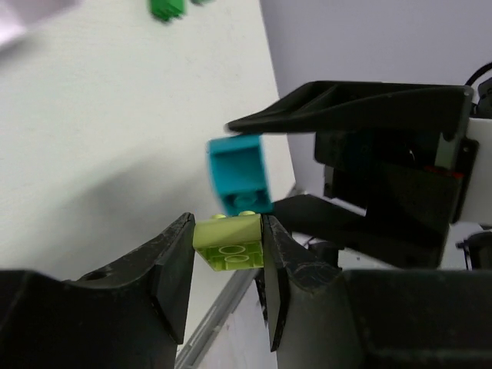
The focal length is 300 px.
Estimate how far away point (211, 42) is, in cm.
47.5
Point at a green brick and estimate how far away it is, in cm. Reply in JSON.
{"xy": [227, 242], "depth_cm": 14.2}
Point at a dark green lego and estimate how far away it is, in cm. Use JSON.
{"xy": [173, 11], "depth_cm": 36.2}
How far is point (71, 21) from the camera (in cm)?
27.2
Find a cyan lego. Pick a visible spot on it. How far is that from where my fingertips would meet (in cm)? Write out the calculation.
Where the fingertips would meet: at (229, 221), depth ≈ 14.9 cm
Cyan lego: at (240, 182), depth ≈ 17.4 cm
Forward = object depth - fingertip depth = 17.4 - 14.9 = 2.5 cm
Right of the fingertips ≈ 0.5 cm
Down from the fingertips ≈ -2.0 cm
Distance = √(forward² + right² + down²) = √(2.5² + 0.5² + (-2.0)²) = 3.2 cm
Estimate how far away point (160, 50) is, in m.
0.37
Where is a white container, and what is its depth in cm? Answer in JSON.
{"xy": [21, 15], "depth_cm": 23.4}
